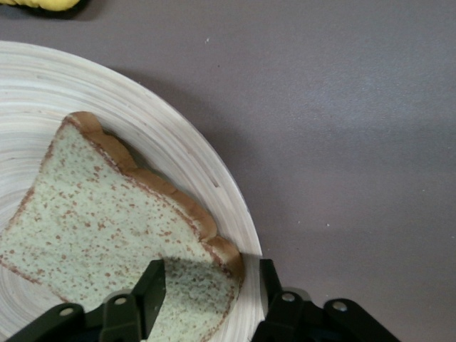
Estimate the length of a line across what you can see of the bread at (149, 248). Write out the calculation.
Physical size ~ 13.6 cm
Edges: (34, 182), (236, 298)
Size in pixels = sqrt((236 - 34)**2 + (298 - 182)**2) = 233 px
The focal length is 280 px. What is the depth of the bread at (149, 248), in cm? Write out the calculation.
Distance from the camera = focal length * physical size / size in pixels = 280 * 13.6 / 233 = 16.3 cm
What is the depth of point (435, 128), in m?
0.18
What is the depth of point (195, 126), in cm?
18.5
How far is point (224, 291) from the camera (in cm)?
16.1
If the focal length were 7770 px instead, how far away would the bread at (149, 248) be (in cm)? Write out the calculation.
Distance from the camera = focal length * physical size / size in pixels = 7770 * 13.6 / 233 = 453.5 cm
